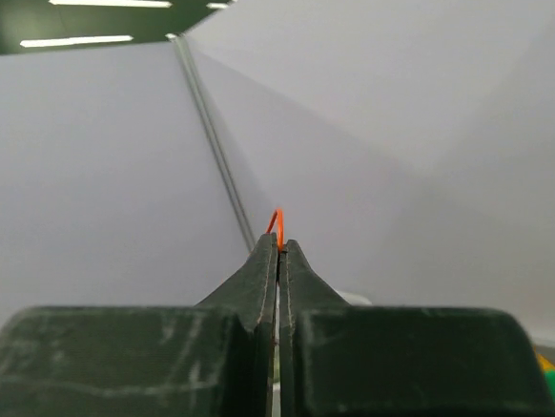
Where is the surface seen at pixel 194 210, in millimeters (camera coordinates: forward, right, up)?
(1139, -252, -6)

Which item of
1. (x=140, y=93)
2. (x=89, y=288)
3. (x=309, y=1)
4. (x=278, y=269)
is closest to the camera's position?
(x=278, y=269)

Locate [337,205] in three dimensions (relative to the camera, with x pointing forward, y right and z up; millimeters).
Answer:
(1014, 162, 8)

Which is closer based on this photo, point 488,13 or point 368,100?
point 488,13

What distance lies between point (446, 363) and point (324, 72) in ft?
3.032

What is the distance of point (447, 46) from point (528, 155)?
0.841 feet

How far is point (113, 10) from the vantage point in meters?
3.321

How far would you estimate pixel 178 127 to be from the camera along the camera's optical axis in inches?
43.99

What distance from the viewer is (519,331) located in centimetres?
3.4

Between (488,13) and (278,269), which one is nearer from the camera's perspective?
(278,269)

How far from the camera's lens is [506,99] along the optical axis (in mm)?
671

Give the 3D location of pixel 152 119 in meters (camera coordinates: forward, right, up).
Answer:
(1.056, -0.354, 0.251)

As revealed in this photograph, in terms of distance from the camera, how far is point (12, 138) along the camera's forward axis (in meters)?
0.820

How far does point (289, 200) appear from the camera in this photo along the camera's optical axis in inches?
44.09

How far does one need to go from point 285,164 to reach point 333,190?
166 millimetres

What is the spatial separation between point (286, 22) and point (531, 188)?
0.656m

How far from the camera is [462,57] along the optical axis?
0.690 meters

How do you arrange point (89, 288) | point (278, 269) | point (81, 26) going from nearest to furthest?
point (278, 269)
point (89, 288)
point (81, 26)

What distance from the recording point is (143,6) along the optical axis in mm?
3379

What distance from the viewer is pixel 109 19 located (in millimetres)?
3324

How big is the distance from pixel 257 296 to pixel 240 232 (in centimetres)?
118.2

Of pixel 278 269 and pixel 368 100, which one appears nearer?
pixel 278 269

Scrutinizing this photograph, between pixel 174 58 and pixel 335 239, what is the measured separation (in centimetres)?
72.0
